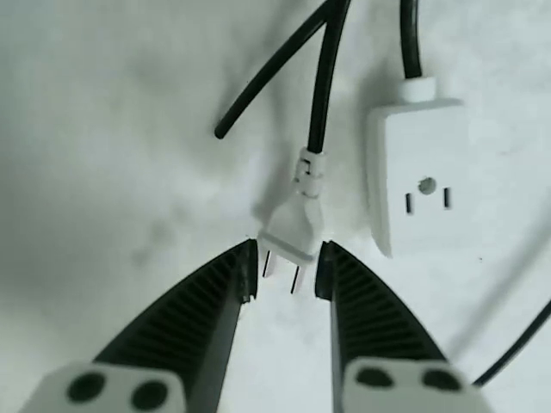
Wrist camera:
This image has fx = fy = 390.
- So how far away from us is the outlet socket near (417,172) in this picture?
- Close to 12.1 cm.
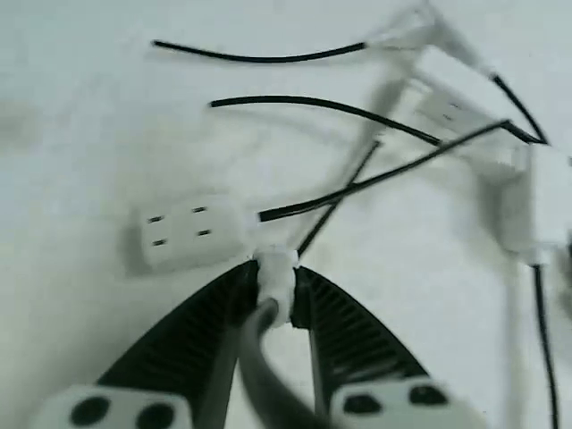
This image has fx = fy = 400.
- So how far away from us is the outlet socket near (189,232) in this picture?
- Close to 20.8 cm.
